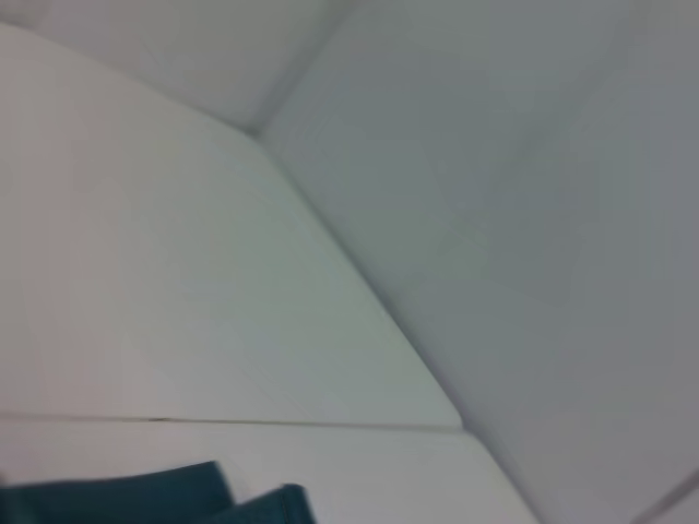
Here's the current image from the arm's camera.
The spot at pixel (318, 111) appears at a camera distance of 1.017 m.
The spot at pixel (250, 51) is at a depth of 0.930 m.
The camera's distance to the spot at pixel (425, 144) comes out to 0.885 m.
